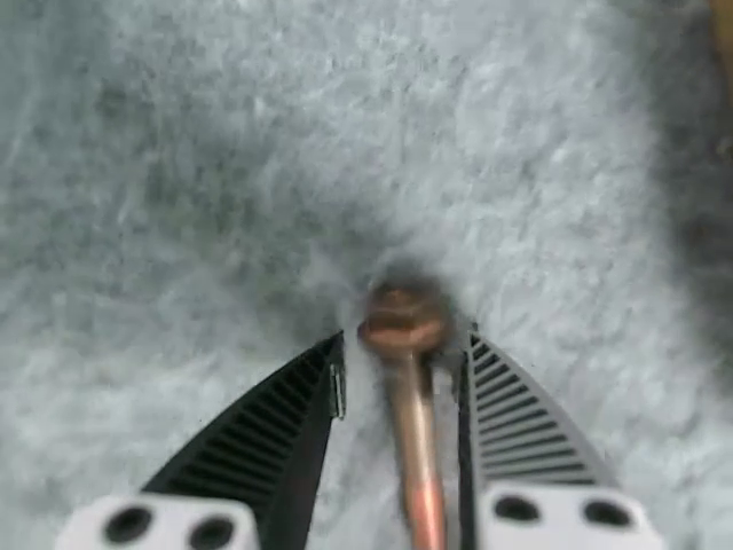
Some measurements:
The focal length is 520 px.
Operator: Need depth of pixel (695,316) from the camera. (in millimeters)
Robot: around 121 millimeters
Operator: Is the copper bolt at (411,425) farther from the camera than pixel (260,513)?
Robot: yes
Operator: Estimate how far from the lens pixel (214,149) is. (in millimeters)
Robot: around 110 millimeters
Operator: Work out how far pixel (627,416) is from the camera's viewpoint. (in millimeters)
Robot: around 127 millimeters
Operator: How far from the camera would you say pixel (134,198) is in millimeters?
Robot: around 112 millimeters
